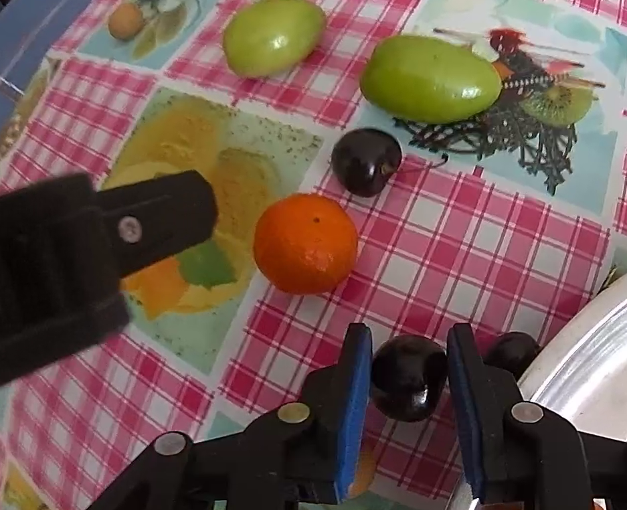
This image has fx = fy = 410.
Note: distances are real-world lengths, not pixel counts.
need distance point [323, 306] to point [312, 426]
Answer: They're about 3.2 inches apart.
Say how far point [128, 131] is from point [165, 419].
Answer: Around 6.0 inches.
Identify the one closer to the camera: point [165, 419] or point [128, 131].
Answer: Point [165, 419] sits closer.
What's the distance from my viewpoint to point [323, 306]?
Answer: Around 6.3 inches.
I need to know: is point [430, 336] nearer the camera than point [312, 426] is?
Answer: No.
